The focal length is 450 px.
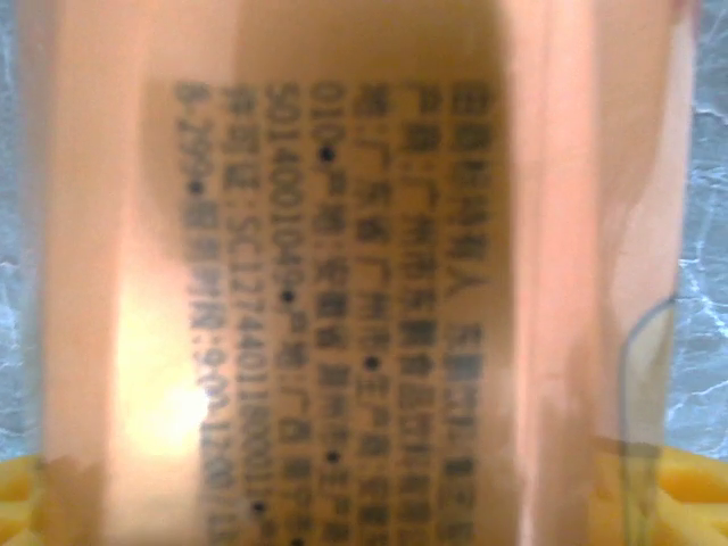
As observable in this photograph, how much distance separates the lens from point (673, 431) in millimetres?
102

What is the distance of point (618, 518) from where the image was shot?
2.41 inches

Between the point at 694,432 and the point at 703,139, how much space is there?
0.07 m

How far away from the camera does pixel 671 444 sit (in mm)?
101

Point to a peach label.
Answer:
(364, 274)

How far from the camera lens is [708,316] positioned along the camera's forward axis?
0.316ft

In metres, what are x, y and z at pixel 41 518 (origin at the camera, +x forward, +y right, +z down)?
(0.057, -0.040, 0.031)

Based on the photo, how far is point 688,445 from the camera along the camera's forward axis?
0.336ft

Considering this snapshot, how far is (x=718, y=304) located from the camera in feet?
0.31

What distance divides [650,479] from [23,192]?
0.395ft

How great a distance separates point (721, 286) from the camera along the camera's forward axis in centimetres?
9.5

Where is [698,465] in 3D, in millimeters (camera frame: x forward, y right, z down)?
(69, 53, 30)

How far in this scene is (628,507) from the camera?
0.199 feet

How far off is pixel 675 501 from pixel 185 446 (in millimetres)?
66
